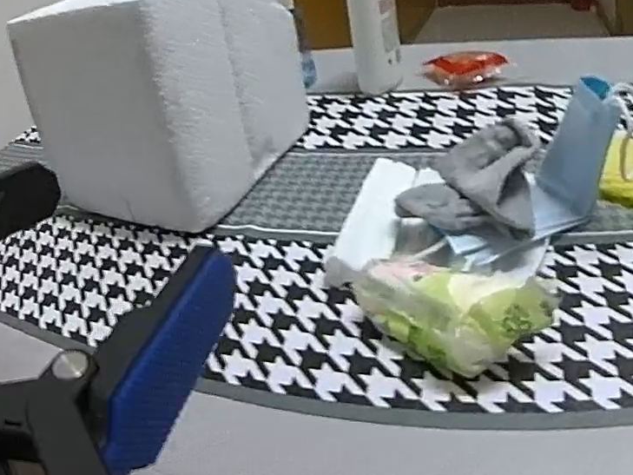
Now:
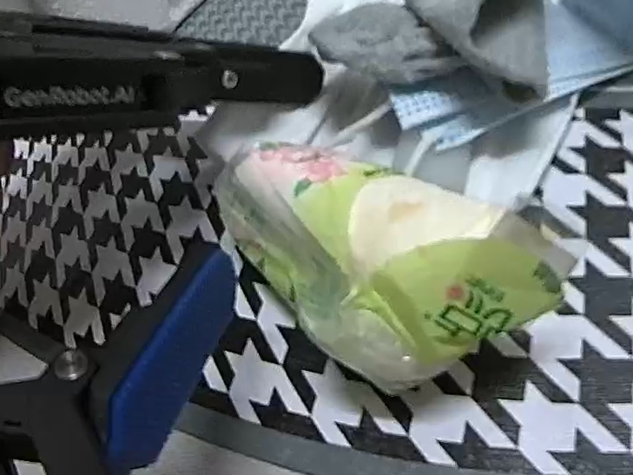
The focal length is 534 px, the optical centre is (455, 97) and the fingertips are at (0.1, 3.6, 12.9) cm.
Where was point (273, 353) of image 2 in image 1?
[391, 373]
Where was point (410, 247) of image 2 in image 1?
[487, 294]
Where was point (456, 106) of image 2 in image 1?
[483, 243]
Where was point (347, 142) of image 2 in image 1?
[423, 260]
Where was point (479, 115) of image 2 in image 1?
[496, 248]
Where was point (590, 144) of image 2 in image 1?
[558, 263]
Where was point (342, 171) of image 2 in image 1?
[436, 271]
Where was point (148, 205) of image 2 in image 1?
[275, 300]
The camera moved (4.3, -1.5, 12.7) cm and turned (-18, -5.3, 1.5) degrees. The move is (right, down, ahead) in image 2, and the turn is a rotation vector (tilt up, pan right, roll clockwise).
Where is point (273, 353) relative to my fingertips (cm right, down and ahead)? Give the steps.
Match in image 1: (391, 373)
Lens distortion: too large to triangulate
Depth ~ 12.2 cm
Right of the camera ~ -4.8 cm
Down from the camera ~ 6.7 cm
Offset = (right, down, depth) - fingertips = (-4.8, 6.7, 12.2) - (0.1, 3.6, 12.9) = (-4.9, 3.1, -0.7) cm
Is that point where the fingertips would close? no
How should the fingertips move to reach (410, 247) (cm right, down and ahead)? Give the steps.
Match in image 1: (487, 294)
Lens distortion: too large to triangulate
Depth ~ 9.7 cm
Right of the camera = (x - centre x) * depth / focal length = (410 - 455) * 9.7 / 534 = -0.8 cm
Down from the camera = (y - centre y) * depth / focal length = (247 - 97) * 9.7 / 534 = 2.7 cm
Offset = (right, down, depth) - fingertips = (-0.8, 2.7, 9.7) - (0.1, 3.6, 12.9) = (-0.9, -0.9, -3.2) cm
Is that point where the fingertips would close? maybe
